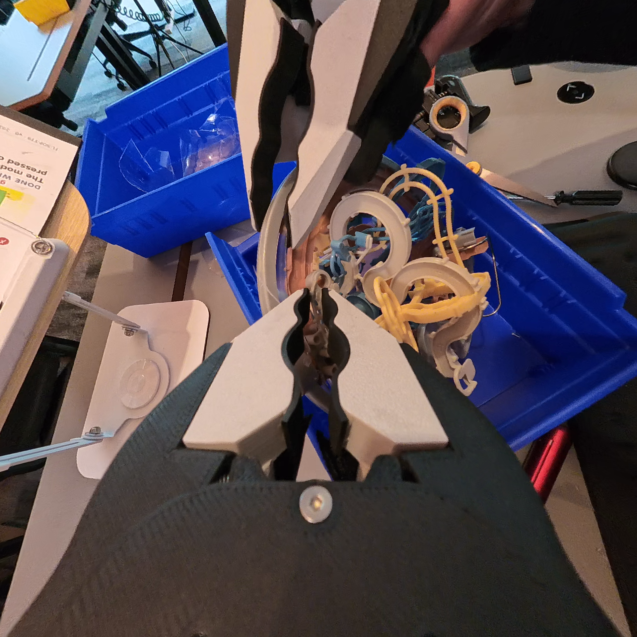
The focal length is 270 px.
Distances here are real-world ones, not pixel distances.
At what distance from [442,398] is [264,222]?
0.423 feet

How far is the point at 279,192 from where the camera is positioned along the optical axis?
15.8 centimetres

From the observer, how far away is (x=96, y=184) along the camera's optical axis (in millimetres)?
381

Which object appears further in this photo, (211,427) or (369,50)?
(369,50)

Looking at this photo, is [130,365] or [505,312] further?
[130,365]

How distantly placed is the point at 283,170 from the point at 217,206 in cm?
10.1

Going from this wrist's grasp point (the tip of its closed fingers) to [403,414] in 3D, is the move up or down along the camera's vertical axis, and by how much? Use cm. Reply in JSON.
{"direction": "down", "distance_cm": 4.1}

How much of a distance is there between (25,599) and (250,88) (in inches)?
22.07

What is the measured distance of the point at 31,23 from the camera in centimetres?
164.1

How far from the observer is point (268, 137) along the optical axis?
13.9cm

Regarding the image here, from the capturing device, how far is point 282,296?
0.496 ft

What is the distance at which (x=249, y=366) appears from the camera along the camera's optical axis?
0.08 meters

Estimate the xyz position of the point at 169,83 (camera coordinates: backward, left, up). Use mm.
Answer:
(-384, 214, 337)

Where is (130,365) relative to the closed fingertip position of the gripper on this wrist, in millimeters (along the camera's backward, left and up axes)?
(-203, 249, -78)

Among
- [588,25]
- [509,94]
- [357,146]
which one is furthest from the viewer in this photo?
[509,94]

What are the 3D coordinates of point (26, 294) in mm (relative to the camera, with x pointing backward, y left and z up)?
(-192, 210, 17)

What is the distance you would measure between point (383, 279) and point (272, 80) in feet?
0.36

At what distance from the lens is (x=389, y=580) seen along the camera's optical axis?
0.04 metres

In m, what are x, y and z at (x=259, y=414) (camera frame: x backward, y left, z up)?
(-0.070, 0.015, -0.025)

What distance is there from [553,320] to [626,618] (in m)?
0.21

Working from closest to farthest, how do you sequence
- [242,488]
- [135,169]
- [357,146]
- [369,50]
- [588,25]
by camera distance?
[242,488]
[369,50]
[357,146]
[588,25]
[135,169]

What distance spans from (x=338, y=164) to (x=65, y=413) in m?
0.49

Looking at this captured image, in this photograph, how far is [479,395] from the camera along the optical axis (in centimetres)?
24.6

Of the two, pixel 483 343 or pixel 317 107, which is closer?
pixel 317 107

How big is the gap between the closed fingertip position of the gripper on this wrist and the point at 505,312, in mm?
202

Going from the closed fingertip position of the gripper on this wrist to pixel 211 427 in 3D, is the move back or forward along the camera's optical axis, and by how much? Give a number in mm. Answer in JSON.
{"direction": "back", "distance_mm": 85}

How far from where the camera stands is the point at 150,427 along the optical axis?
0.07 m
